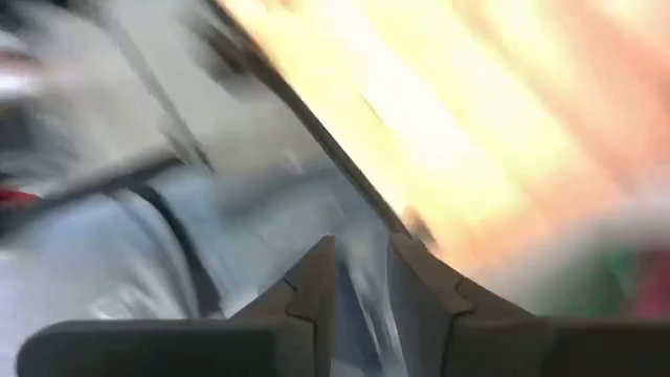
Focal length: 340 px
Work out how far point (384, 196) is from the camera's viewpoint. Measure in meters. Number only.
0.31
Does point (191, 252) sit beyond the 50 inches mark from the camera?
nope
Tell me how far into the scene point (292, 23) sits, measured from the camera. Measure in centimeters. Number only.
30
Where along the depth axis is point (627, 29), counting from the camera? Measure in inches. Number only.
6
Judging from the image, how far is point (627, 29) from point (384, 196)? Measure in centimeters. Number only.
19
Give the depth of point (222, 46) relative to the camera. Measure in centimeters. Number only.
34
